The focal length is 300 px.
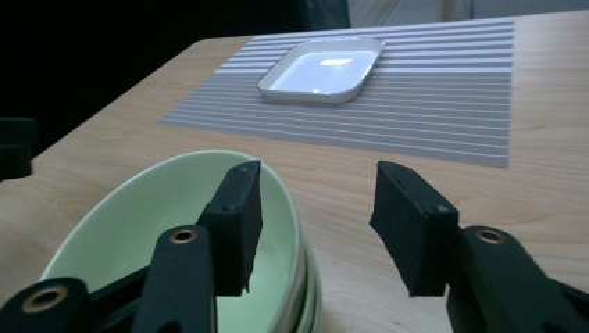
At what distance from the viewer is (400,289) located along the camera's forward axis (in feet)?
0.646

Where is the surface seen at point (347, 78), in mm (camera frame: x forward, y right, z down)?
(403, 73, -119)

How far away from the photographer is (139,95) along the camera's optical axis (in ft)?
1.850

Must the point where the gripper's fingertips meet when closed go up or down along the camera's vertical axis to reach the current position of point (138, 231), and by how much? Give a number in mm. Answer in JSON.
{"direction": "down", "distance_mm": 27}

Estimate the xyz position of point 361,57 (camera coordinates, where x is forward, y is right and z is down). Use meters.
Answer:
(0.435, 0.099, -0.159)

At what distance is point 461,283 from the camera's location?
0.070 metres

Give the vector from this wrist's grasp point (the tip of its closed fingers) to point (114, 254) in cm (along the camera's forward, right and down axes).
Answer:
(4.8, -10.5, 3.9)

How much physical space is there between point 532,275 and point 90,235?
6.98 inches

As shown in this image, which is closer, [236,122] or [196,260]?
[196,260]

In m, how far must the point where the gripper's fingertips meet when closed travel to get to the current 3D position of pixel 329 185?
0.168

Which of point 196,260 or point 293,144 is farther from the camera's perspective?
point 293,144

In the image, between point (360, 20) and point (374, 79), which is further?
point (360, 20)

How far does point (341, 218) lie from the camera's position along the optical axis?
0.248 m

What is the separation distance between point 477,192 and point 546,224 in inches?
1.82

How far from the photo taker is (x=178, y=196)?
0.561ft

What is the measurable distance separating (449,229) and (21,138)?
35.7 centimetres

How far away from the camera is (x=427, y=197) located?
0.079 metres

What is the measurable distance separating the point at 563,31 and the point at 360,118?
0.270m

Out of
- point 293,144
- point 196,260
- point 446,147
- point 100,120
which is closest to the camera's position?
point 196,260

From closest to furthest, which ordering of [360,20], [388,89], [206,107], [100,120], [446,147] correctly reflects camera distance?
[446,147]
[388,89]
[206,107]
[100,120]
[360,20]

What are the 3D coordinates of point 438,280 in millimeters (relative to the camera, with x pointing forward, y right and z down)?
(77, 38, 29)

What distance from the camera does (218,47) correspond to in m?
0.638

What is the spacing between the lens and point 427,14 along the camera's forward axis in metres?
2.067

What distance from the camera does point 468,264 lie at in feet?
0.214

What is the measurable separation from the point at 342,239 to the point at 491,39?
1.129 feet

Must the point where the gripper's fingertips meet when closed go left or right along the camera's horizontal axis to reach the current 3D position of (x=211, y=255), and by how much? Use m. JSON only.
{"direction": "left", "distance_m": 0.028}

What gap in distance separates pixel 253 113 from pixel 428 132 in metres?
0.220
